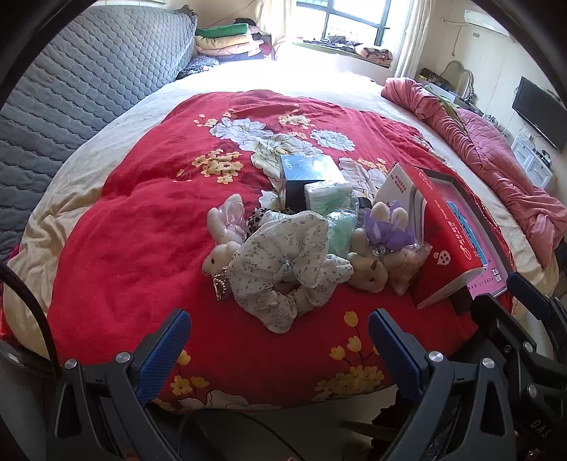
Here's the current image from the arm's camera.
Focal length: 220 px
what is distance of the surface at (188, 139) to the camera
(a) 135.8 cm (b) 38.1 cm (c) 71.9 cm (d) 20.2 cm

b

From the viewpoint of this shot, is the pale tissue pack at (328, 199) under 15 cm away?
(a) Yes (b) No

b

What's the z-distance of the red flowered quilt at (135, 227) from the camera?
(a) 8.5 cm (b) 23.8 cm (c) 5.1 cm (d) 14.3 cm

b

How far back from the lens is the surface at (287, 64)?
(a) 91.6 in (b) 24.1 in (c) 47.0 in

c

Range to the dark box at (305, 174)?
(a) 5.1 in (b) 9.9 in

b

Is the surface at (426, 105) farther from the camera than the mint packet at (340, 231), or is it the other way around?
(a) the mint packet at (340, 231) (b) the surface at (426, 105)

b

